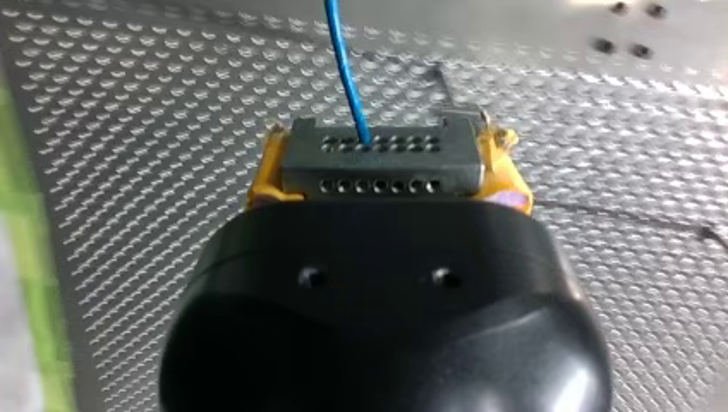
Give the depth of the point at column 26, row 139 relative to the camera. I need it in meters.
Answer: 0.476 m.
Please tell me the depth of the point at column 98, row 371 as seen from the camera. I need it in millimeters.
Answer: 635 mm.
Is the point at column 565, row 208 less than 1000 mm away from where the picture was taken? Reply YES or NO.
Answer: YES.
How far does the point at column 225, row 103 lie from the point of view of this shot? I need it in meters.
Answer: 0.450 m.
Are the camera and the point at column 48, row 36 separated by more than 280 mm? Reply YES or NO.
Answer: YES.
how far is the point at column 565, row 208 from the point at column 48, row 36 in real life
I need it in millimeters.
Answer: 478 mm.
